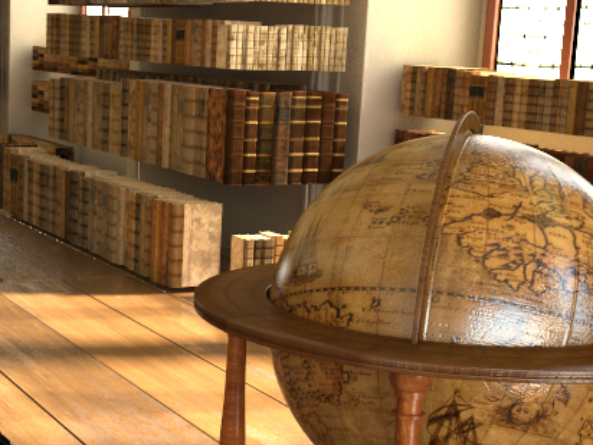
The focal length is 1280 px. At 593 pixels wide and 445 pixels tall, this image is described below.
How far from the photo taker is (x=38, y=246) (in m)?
9.57

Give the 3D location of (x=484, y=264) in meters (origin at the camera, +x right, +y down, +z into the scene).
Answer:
(0.39, 0.09, 2.74)

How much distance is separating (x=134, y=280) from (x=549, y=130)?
2863 mm

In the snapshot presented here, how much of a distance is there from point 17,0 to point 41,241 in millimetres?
6186

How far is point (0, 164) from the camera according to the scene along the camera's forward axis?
1122 centimetres

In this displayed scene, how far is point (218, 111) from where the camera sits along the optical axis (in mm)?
8119

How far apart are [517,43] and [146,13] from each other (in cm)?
400

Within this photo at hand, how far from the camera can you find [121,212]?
875cm

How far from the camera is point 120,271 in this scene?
8.74 metres

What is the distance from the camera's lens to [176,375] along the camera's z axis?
6.11 meters

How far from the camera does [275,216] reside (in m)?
9.34

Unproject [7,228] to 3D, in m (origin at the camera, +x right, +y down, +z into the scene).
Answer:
(-2.38, 0.04, 10.42)

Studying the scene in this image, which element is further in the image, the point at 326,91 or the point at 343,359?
the point at 326,91

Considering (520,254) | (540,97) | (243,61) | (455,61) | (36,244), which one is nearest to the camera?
(520,254)

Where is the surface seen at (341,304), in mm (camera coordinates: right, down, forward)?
(98, 181, 2820)

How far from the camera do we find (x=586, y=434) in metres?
2.86

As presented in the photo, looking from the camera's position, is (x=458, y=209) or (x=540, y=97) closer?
(x=458, y=209)

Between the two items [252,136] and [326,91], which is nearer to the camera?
[252,136]

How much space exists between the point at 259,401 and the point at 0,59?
35.4 ft

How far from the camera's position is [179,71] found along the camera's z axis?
1076 centimetres

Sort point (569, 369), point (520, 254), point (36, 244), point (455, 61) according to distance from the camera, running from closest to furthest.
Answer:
point (569, 369)
point (520, 254)
point (455, 61)
point (36, 244)

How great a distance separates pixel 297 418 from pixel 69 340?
3.79 metres

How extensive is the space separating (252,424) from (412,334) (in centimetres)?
281
